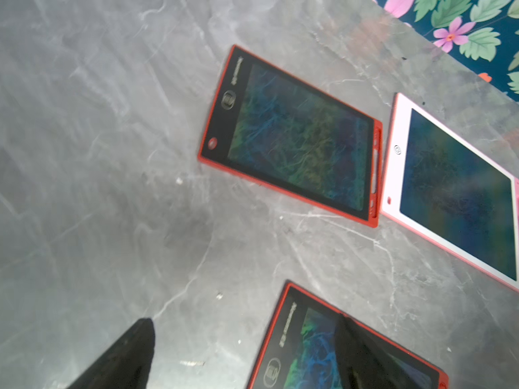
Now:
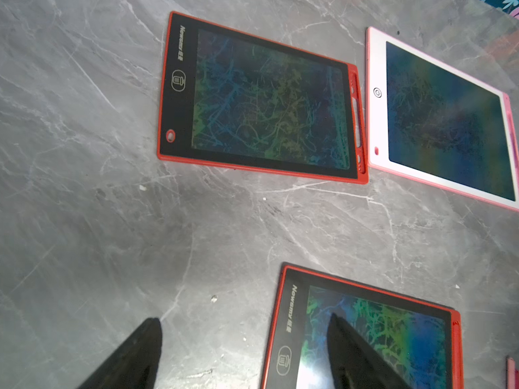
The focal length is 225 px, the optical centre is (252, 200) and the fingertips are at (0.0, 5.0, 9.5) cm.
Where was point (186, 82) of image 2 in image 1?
[234, 102]
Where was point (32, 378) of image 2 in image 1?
[48, 323]
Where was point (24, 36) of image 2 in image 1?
[115, 38]
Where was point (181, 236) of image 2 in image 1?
[203, 231]
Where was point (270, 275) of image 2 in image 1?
[273, 288]
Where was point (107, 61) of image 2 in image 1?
[174, 72]
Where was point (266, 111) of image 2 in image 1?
[297, 142]
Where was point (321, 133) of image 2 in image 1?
[342, 172]
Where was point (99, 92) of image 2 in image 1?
[162, 94]
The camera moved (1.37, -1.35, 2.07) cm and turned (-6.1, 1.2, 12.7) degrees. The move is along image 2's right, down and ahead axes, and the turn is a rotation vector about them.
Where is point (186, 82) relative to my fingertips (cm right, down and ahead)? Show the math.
Match in image 1: (234, 102)
Lens distortion: small, but non-square pixels can throw off triangulation
Depth by eye ≈ 21.2 cm
Right of the camera ≈ -6.2 cm
Down from the camera ≈ -10.5 cm
Offset = (right, down, depth) - fingertips = (-6.2, -10.5, 21.2) - (0.0, 5.0, 9.5) = (-6.2, -15.5, 11.7) cm
If I closed now, would that point be between the fingertips? no
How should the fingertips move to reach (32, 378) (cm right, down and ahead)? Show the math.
Match in image 1: (48, 323)
Lens distortion: small
Without the rotation = (48, 323) rotated by (6.1, -1.2, -12.7) degrees = (80, 335)
Parallax in x = 80 - 32 = 48 px
Pixels from centre = 80 - 252 = -172 px
Depth = (focal length × move right - pixels from centre × move ahead) / parallax = (225 × 1.37 - (-172) × 2.07) / 48 = (308.25 - (-356.04)) / 48 = 664.29 / 48 = 13.8 cm
Right of the camera ≈ -13.6 cm
Down from the camera ≈ 10.3 cm
Offset = (right, down, depth) - fingertips = (-13.6, 10.3, 13.8) - (0.0, 5.0, 9.5) = (-13.6, 5.3, 4.3) cm
If I closed now, would that point be between the fingertips? no
